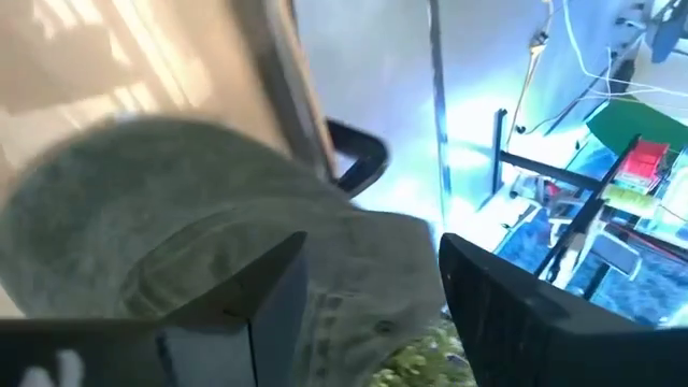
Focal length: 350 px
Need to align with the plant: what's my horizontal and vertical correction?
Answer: Jog 0.055 metres to the right and 0.127 metres down.
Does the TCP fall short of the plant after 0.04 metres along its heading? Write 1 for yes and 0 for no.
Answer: 1
